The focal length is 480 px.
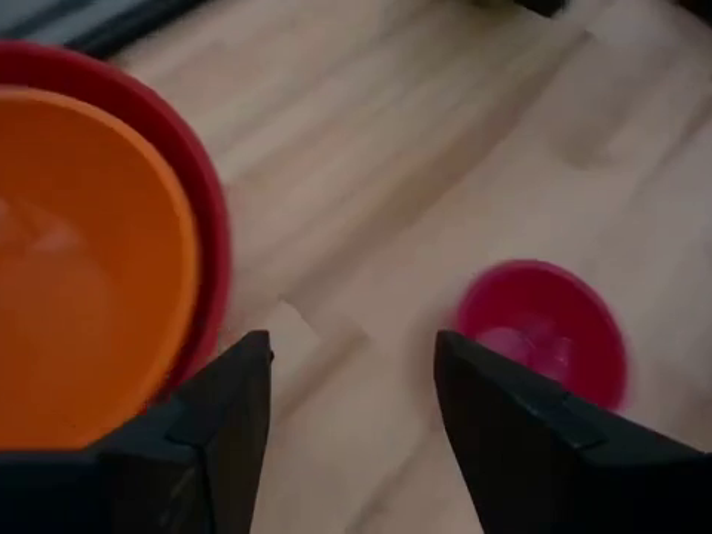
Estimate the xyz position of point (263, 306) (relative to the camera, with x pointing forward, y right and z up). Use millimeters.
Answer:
(343, -67, -28)

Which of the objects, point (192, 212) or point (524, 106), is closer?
point (192, 212)

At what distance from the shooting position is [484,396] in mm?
83

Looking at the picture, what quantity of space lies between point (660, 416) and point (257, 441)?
392 millimetres

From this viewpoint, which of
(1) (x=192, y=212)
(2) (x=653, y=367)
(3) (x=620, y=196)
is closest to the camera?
(1) (x=192, y=212)

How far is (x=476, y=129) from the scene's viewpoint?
45.0cm

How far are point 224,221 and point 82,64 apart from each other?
0.127m

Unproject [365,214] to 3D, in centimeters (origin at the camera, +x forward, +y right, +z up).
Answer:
(39.0, 0.7, 4.2)

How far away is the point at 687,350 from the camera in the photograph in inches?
16.09

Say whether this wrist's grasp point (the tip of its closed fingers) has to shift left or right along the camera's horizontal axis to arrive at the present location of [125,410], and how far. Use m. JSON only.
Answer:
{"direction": "left", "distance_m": 0.105}

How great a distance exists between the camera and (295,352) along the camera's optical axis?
0.336 meters

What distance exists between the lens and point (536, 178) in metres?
0.442

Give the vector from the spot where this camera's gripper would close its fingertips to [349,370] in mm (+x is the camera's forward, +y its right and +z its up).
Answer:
(229, -6, -53)

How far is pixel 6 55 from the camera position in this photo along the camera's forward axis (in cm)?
25.5

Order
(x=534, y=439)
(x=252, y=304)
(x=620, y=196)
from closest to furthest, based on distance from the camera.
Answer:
1. (x=534, y=439)
2. (x=252, y=304)
3. (x=620, y=196)

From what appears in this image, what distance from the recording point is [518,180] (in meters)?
0.438

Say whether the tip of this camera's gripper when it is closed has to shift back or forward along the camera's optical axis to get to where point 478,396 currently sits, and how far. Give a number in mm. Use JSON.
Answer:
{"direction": "back", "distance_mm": 25}

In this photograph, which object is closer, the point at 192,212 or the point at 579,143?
the point at 192,212

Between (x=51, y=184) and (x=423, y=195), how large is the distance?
275mm

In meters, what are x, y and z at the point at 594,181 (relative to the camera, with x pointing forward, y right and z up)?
(0.456, 0.216, 0.078)

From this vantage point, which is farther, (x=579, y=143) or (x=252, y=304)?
(x=579, y=143)

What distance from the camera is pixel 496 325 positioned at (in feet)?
1.186

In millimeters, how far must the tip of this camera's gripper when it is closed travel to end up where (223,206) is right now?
173

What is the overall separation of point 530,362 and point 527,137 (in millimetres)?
217

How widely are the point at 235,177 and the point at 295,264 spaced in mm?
88

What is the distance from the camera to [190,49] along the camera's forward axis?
1.357ft

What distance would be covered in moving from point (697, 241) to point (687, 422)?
0.551ft
